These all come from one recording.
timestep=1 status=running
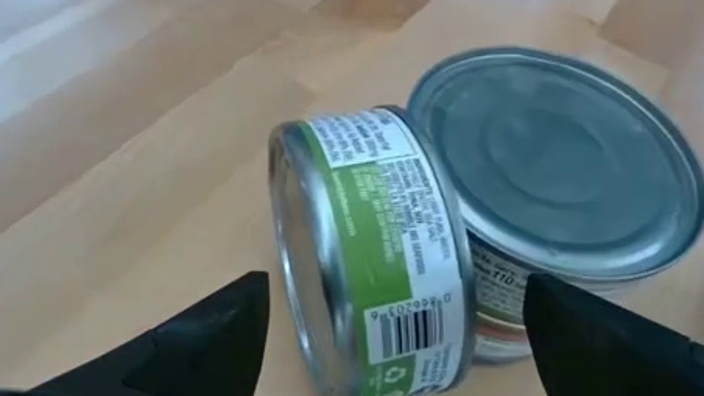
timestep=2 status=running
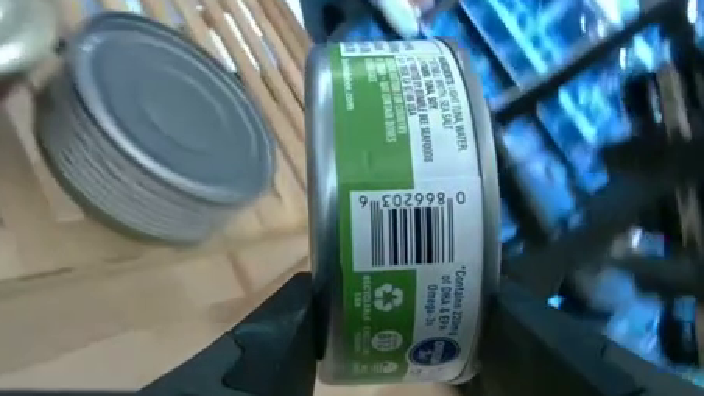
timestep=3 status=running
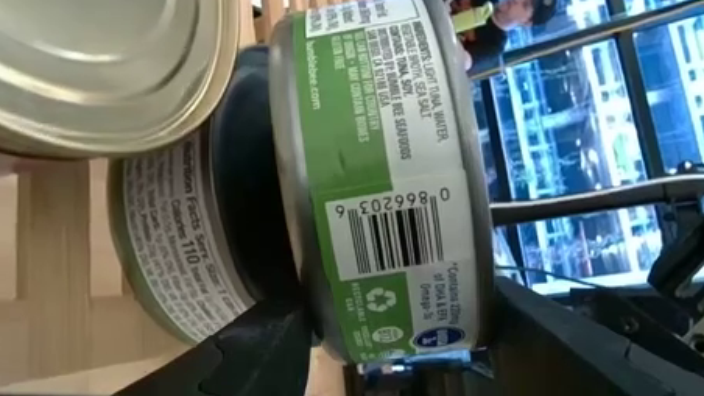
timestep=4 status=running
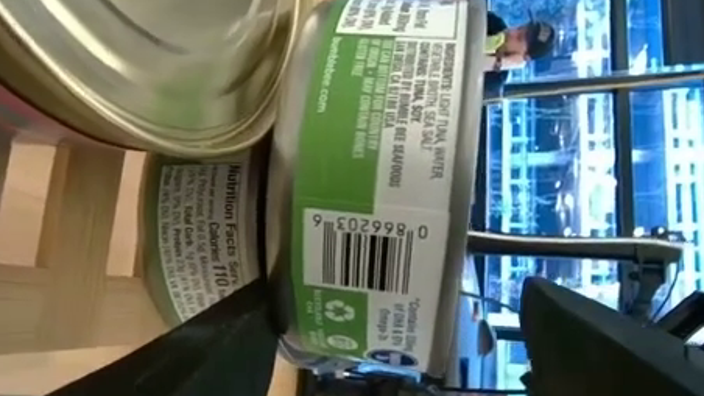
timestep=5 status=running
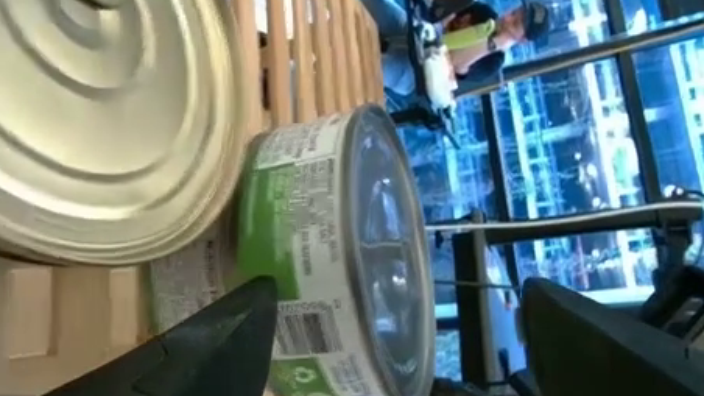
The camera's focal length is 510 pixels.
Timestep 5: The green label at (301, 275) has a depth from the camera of 116 mm.
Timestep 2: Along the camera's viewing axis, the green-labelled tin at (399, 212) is 88 mm out.
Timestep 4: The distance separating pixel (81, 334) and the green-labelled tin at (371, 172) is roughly 70 mm.
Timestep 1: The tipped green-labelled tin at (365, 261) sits 109 mm from the camera.
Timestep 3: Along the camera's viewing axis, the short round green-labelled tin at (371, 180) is 87 mm out.
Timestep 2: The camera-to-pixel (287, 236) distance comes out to 253 mm.
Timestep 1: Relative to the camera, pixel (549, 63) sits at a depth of 164 mm.
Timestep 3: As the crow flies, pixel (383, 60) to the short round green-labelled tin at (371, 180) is 22 mm.
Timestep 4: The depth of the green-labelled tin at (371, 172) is 87 mm.
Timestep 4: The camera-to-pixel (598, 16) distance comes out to 2789 mm.
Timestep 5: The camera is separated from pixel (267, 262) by 118 mm.
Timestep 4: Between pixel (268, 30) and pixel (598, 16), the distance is 3166 mm.
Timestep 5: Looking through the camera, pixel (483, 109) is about 3001 mm away.
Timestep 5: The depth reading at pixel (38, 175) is 74 mm.
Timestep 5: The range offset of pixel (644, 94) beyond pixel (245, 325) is 2547 mm.
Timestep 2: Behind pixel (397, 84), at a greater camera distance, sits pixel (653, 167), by 197 mm.
